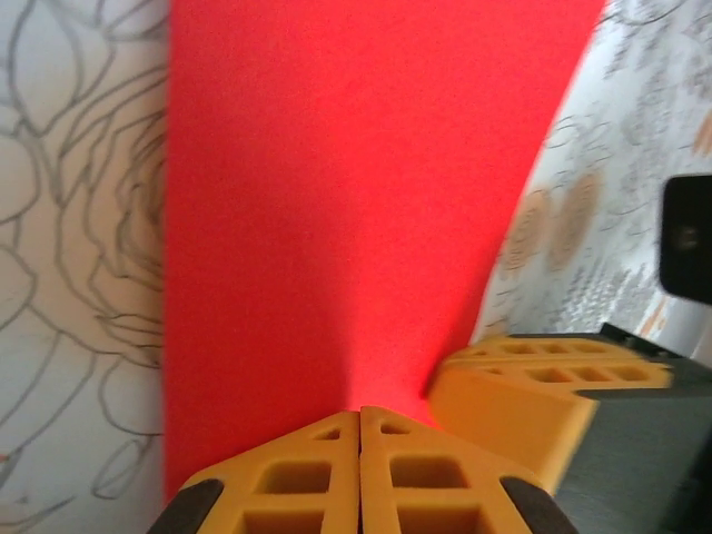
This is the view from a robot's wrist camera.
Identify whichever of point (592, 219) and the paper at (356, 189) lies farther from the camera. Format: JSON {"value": "point (592, 219)"}
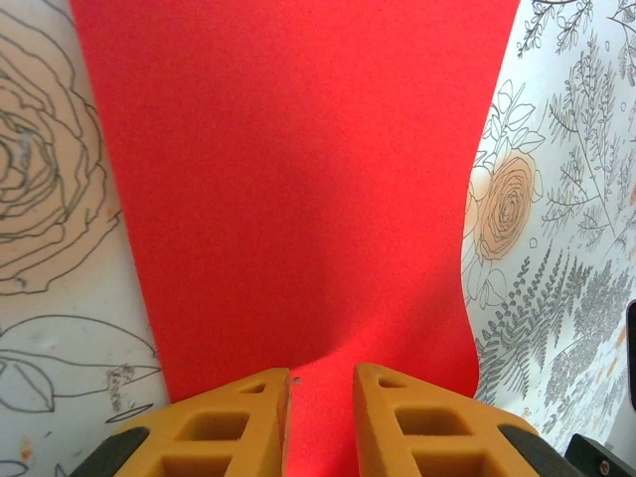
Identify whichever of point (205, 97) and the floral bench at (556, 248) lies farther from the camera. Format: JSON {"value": "floral bench at (556, 248)"}
